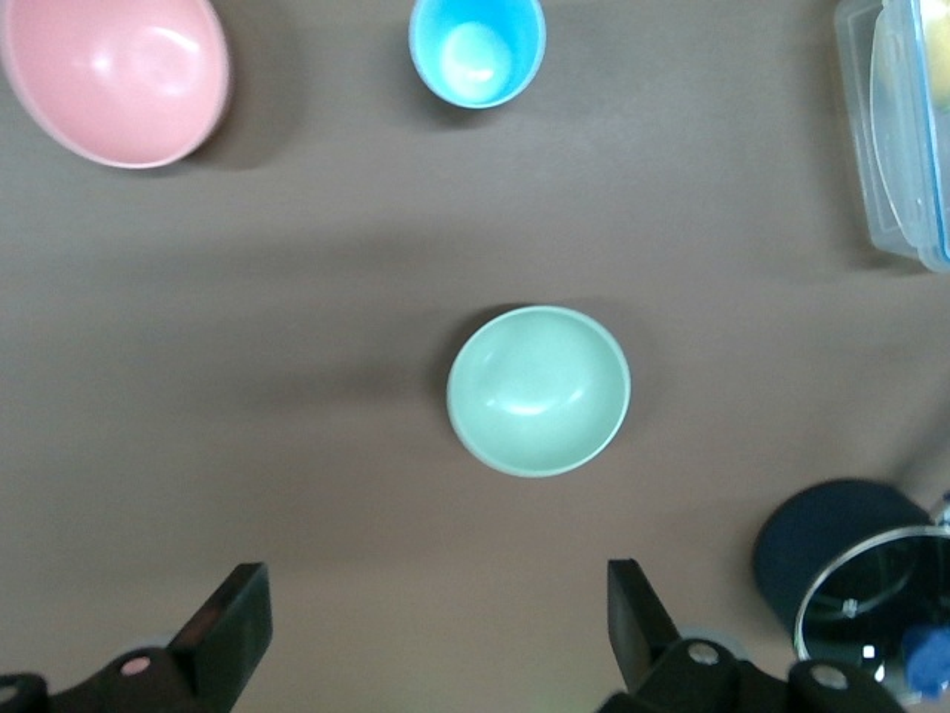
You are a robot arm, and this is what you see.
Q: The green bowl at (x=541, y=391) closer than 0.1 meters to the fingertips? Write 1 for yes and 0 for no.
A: 0
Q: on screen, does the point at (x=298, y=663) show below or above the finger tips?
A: below
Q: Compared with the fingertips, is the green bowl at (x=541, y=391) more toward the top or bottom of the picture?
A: top
